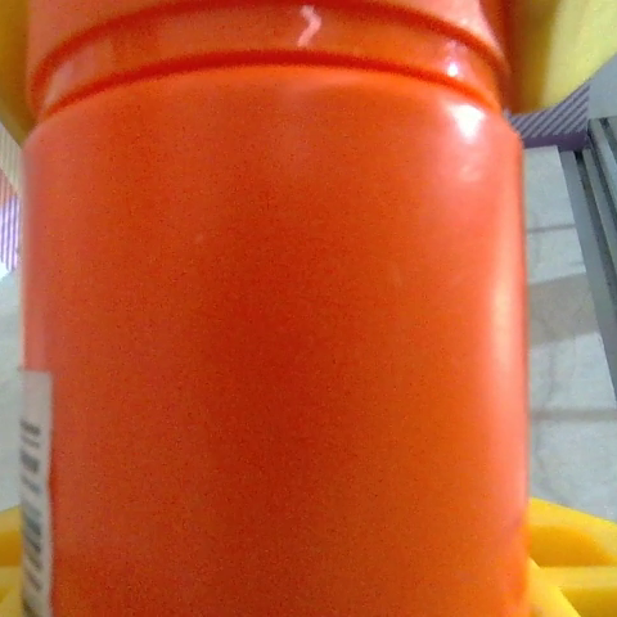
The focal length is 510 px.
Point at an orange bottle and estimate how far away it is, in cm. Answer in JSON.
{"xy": [275, 275], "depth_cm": 4.4}
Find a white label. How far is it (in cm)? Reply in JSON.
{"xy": [35, 423], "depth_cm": 5.2}
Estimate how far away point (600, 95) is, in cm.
59.3
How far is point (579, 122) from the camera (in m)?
0.618
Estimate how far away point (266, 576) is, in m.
0.045
